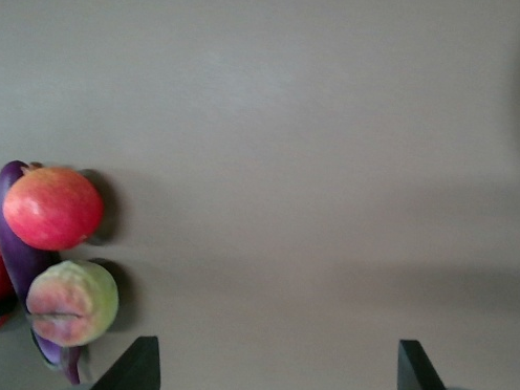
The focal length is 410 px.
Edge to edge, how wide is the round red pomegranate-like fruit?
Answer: 75 mm
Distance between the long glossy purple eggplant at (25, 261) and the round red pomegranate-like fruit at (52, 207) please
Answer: 83 mm
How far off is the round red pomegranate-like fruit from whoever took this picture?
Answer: 358 mm
